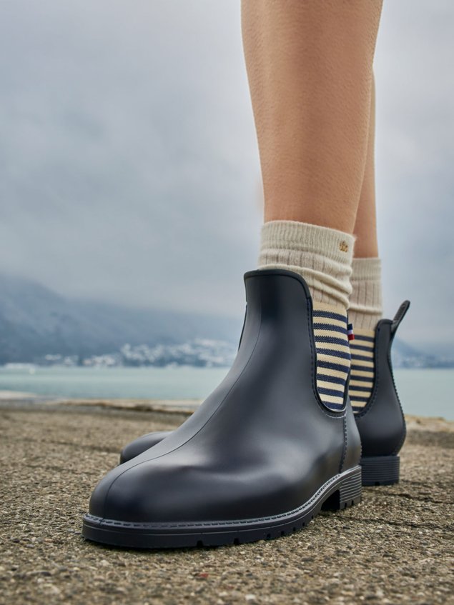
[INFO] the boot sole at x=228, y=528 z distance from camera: 0.675 m.
